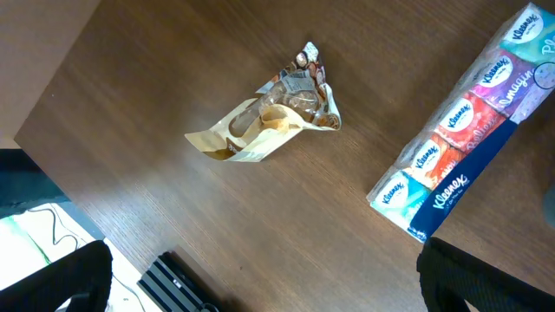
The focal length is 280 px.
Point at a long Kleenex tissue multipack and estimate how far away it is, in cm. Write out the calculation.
Position in the image: (506, 85)
Endpoints: (448, 99), (504, 144)
Size in pixels = √((504 - 448)² + (144 - 99)²) = 72 px
Physical size ≈ 7.3 cm
Distance from the camera = focal length × physical size / size in pixels = 280 × 7.3 / 72 = 28.4 cm
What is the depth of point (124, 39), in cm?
45.5
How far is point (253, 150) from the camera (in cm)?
34.9
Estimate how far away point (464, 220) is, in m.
0.352
